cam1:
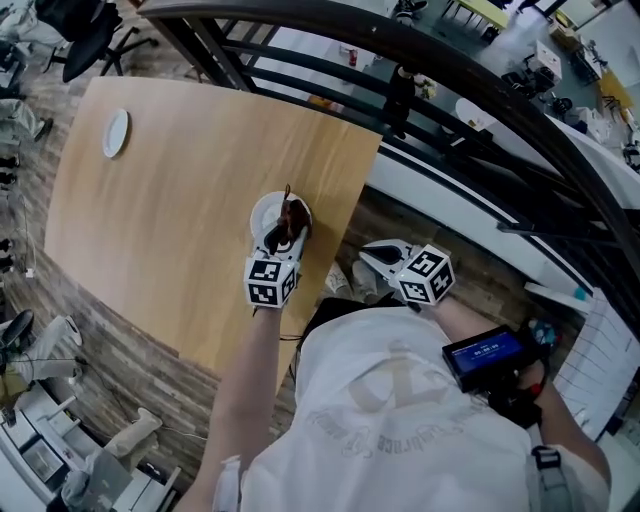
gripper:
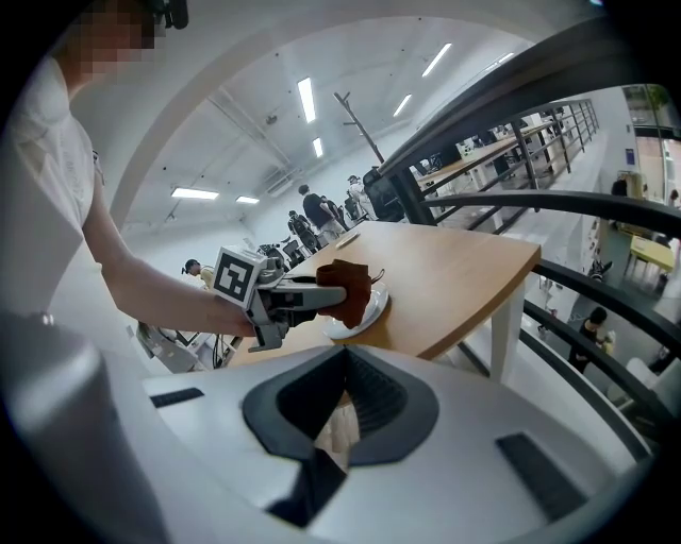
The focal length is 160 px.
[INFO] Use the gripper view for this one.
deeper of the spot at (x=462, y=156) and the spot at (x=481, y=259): the spot at (x=462, y=156)
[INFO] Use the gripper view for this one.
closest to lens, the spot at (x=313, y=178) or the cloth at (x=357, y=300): the cloth at (x=357, y=300)
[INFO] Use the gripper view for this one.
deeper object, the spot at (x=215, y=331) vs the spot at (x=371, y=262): the spot at (x=371, y=262)
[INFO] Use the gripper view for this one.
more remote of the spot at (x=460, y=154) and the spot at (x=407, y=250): the spot at (x=460, y=154)
